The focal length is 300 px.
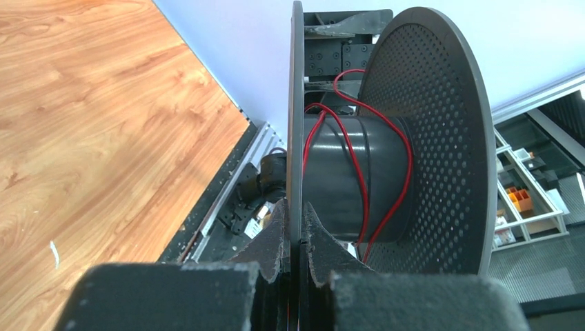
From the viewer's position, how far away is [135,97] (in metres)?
0.546

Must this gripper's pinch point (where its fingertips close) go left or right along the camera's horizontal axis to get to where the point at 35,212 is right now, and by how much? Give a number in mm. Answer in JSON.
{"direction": "left", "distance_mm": 315}

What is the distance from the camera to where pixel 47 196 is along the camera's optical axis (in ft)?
1.220

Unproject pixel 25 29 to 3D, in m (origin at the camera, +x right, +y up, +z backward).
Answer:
(-0.397, 0.203, -0.431)

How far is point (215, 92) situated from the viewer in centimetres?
76.6

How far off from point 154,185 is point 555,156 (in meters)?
5.193

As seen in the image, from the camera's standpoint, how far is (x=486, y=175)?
9.7cm

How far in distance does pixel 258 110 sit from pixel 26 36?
1.794ft

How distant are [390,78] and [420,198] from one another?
0.258 ft

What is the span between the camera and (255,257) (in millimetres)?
77

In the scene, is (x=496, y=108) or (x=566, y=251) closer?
(x=496, y=108)

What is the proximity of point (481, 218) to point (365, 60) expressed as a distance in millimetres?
249

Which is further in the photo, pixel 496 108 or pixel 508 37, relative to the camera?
pixel 496 108

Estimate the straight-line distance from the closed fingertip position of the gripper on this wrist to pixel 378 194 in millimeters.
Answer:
43

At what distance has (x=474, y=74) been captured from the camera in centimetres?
10.6

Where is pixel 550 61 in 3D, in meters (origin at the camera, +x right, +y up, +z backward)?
(0.586, 0.248, -0.685)

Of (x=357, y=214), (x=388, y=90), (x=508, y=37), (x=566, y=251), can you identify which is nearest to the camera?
(x=357, y=214)

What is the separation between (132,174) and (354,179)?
1.456 ft

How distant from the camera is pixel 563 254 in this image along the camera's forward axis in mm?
3557

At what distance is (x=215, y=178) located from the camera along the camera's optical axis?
2.107 ft

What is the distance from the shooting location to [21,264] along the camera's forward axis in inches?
12.88

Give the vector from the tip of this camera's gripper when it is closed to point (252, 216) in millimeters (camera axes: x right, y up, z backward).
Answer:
(-100, -90, -522)

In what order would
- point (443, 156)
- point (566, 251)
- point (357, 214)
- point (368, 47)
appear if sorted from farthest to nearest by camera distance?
point (566, 251)
point (368, 47)
point (357, 214)
point (443, 156)

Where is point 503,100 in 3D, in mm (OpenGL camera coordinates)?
(524, 174, -753)

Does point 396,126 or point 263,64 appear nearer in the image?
point 396,126

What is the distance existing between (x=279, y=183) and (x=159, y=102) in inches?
11.32

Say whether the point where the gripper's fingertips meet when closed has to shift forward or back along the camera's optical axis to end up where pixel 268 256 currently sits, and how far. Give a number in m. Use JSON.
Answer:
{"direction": "back", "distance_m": 0.071}
